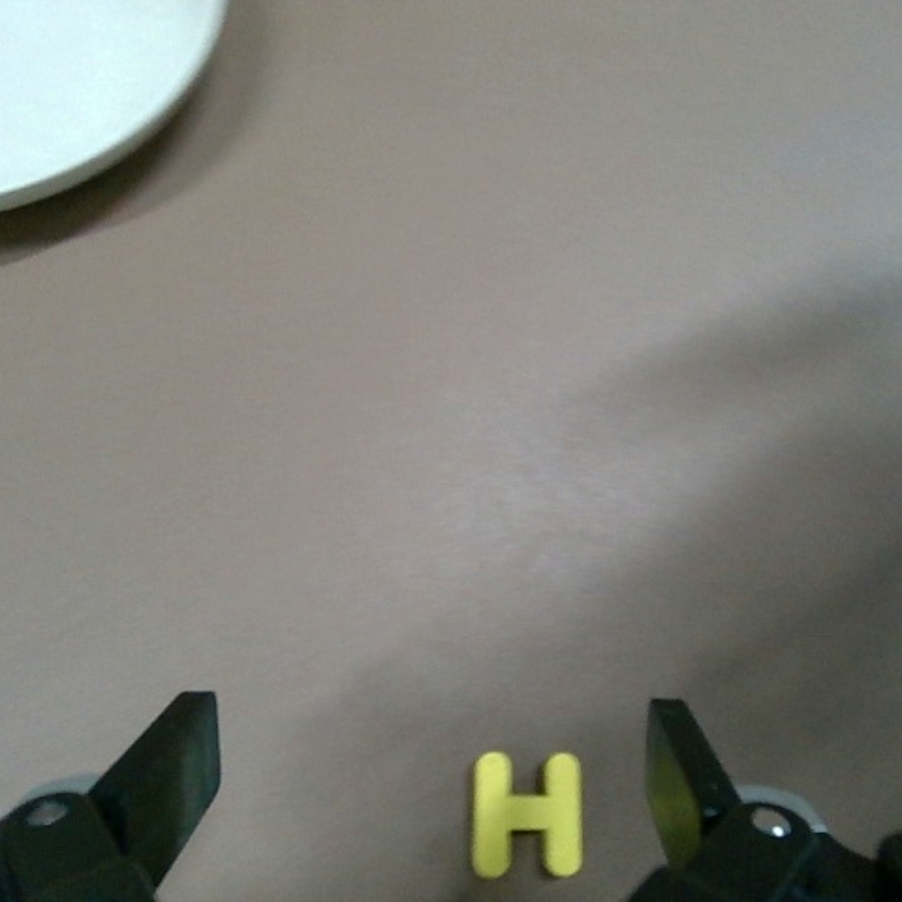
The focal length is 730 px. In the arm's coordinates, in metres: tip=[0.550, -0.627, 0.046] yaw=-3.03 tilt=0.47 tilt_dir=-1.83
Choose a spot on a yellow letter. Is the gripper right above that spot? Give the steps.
Yellow letter: pixel (500, 812)
Spot straight below the gripper: (414, 732)
Error right in the image ≈ 0.024 m
Error up in the image ≈ -0.022 m
Image right, in the arm's axes = (cos(yaw), sin(yaw)) = (cos(-3.03), sin(-3.03)) = (-0.994, -0.111)
Image up, in the arm's axes = (-sin(yaw), cos(yaw)) = (0.111, -0.994)
Move = error right × image right + error up × image up = 0.024 × (-0.994, -0.111) + (-0.022) × (0.111, -0.994) = (-0.026, 0.019) m
Target = tip + move = (0.550, -0.627) + (-0.026, 0.019) = (0.524, -0.608) m
Distance to move = √((-0.026)² + 0.019²) = 0.032 m
Lined up (within 0.02 m)? 0.032 ≥ 0.02, so no
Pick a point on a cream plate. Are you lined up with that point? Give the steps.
Cream plate: pixel (8, 102)
Spot straight below the gripper: (414, 732)
Error right in the image ≈ -0.145 m
Error up in the image ≈ 0.209 m
Image right, in the arm's axes = (cos(yaw), sin(yaw)) = (cos(-3.03), sin(-3.03)) = (-0.994, -0.111)
Image up, in the arm's axes = (-sin(yaw), cos(yaw)) = (0.111, -0.994)
Move = error right × image right + error up × image up = -0.145 × (-0.994, -0.111) + 0.209 × (0.111, -0.994) = (0.167, -0.192) m
Target = tip + move = (0.550, -0.627) + (0.167, -0.192) = (0.717, -0.819) m
Distance to move = √(0.167² + (-0.192)²) = 0.254 m
Lined up (within 0.02 m)? 0.254 ≥ 0.02, so no
